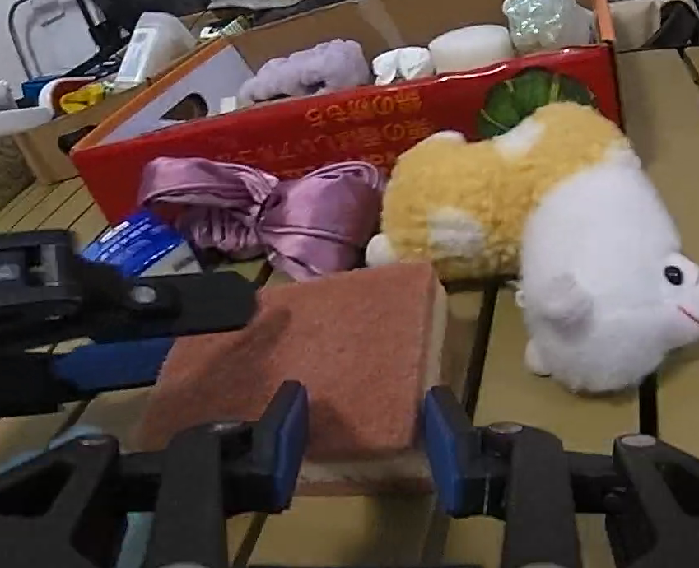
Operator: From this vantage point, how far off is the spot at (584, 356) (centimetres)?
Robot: about 16.8 centimetres
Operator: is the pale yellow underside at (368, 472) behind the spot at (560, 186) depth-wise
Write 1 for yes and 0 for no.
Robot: 0
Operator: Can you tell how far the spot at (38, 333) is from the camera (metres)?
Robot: about 0.143 metres
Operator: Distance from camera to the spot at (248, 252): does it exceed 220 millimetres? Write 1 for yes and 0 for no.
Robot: 1
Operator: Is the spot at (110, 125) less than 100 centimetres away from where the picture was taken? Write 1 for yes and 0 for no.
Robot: 1
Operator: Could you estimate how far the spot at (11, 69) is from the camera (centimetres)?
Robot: about 128.2 centimetres
